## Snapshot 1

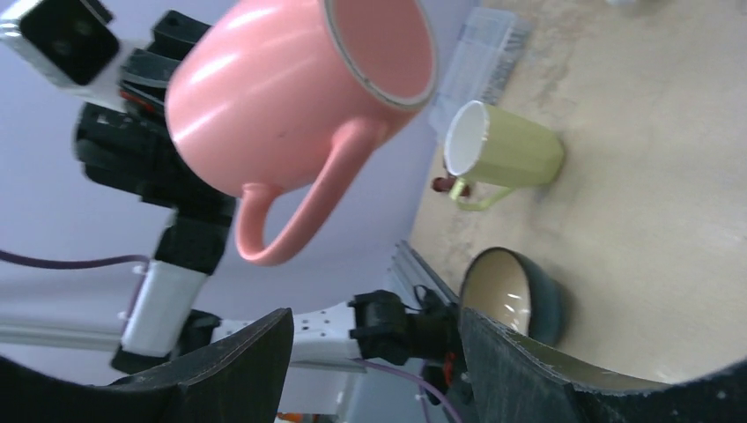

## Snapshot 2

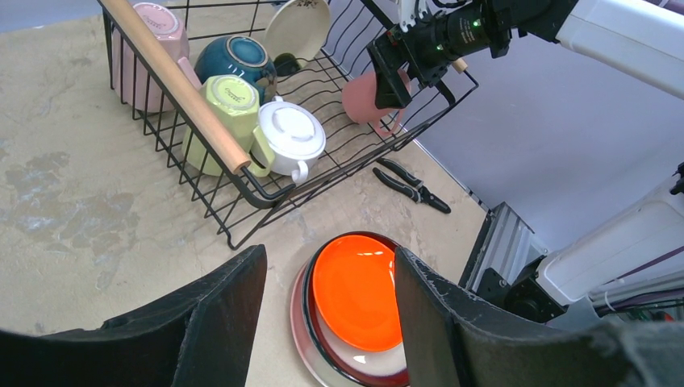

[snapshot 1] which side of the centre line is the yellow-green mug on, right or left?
Right
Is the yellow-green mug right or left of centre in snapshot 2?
Left
